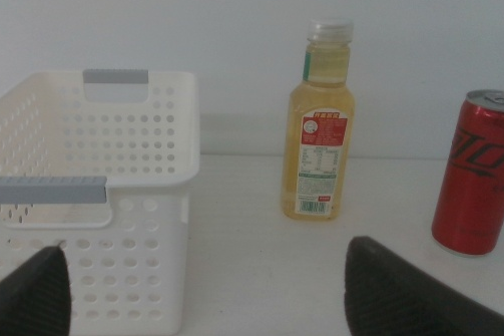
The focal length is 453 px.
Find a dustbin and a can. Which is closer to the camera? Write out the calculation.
Dustbin: pixel (138, 227), depth ~ 28.3 cm
Can: pixel (478, 173), depth ~ 39.4 cm
Comparison: 28.3 < 39.4
Closer: dustbin
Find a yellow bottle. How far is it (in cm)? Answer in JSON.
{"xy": [320, 127], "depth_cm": 44.0}
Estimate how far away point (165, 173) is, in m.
0.55
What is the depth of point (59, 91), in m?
0.51
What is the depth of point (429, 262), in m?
0.43
